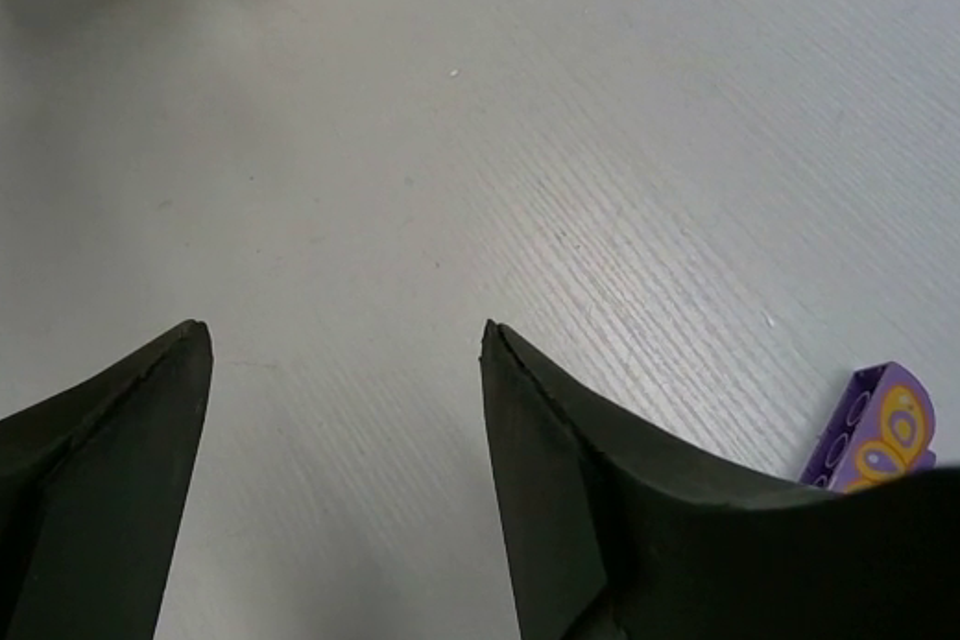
How far ahead of the fingertips is the purple lego, measured along the gripper's pointing direction? A rough figure will do.
Answer: That'd be 2 cm.
For alignment with the purple lego, would you move the gripper left or right?
Answer: Right, I think.
